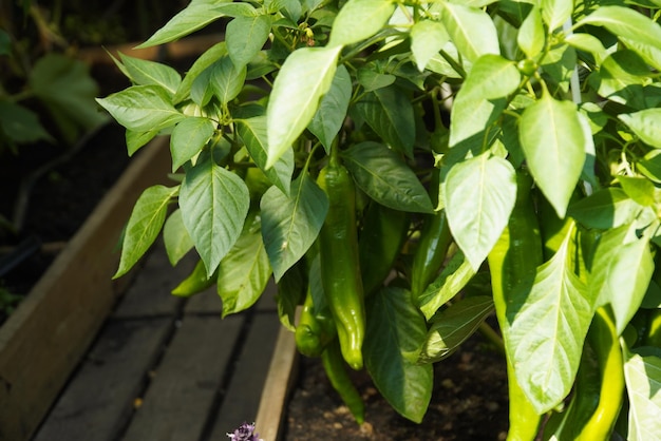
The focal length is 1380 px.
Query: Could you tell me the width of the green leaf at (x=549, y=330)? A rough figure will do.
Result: 5 centimetres
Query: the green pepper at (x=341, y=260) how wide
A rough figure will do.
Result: 3 centimetres
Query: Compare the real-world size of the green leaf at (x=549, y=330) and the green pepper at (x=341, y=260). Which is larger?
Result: the green pepper
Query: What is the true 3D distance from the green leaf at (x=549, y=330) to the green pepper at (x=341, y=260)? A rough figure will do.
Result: 23 centimetres
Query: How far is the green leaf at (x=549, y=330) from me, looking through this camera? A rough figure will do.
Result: 89 centimetres
